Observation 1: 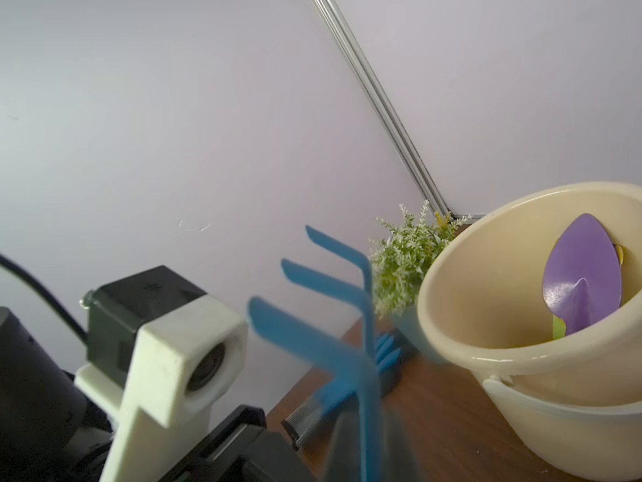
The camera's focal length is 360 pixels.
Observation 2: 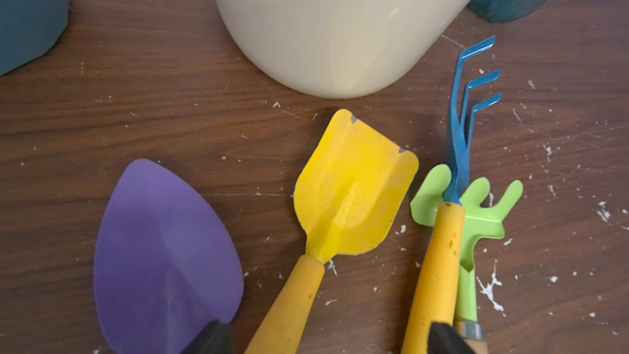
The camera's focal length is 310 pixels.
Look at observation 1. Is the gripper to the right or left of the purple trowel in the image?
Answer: left
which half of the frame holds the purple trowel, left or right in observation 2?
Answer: left
